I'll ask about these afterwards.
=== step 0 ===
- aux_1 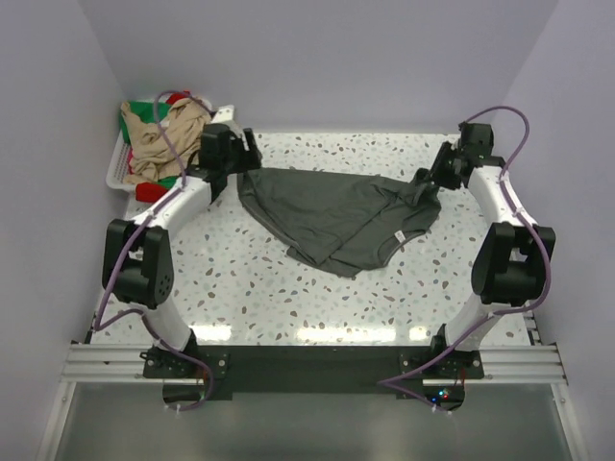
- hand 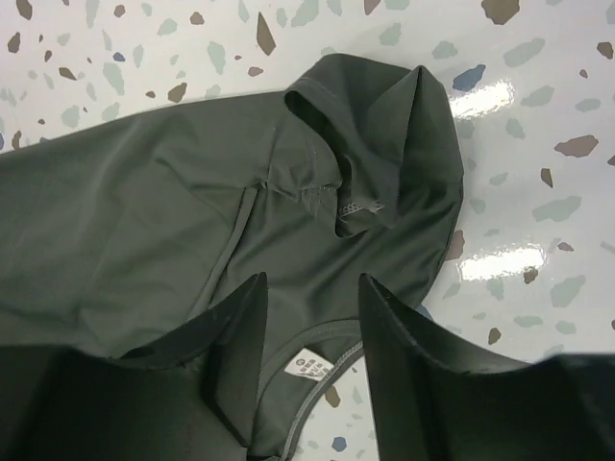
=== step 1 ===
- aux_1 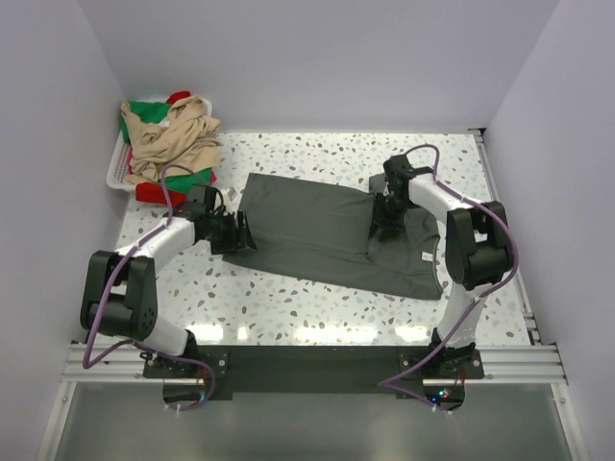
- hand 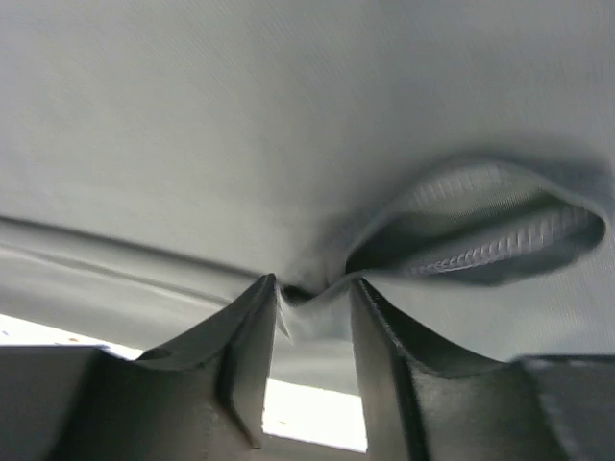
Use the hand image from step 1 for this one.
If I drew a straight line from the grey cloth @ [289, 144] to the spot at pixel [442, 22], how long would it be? approximately 6.3 cm
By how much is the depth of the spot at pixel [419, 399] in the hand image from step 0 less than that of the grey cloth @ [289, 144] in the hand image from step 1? 7.4 cm
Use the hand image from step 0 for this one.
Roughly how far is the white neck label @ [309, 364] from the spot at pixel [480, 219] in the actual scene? approximately 16.9 cm
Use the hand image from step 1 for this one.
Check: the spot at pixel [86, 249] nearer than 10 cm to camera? no
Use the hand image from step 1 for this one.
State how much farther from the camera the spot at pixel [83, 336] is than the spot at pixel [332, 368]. approximately 7.5 cm
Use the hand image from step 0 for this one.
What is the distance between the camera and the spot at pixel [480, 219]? approximately 23.8 cm
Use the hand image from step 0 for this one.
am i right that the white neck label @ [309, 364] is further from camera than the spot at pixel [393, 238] yes
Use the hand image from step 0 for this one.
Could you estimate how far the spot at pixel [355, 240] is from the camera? approximately 26.5 cm
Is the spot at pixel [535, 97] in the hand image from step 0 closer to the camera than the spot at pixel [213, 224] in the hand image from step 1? no
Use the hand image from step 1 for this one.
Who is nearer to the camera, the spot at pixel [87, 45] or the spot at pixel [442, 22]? the spot at pixel [442, 22]
